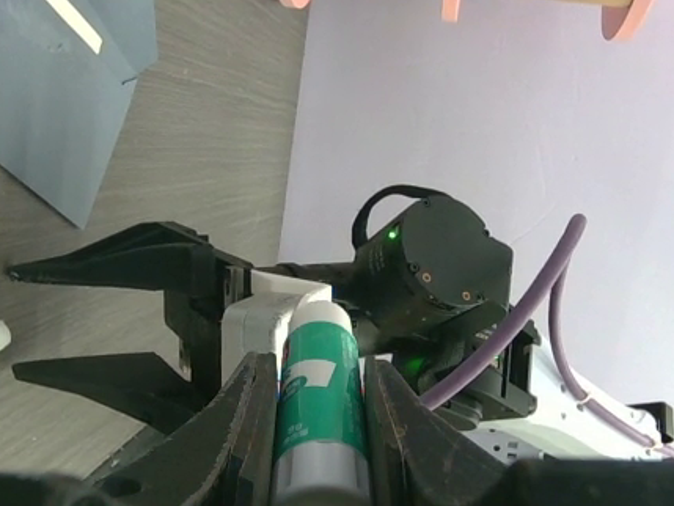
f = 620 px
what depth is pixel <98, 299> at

I'd say 15.9 in.

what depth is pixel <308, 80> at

I'd say 34.3 in.

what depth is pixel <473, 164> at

I'd say 33.6 in.

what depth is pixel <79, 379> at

I'd say 12.0 in.

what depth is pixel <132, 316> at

I'd say 18.0 in.

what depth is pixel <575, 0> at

I'd say 22.4 in.

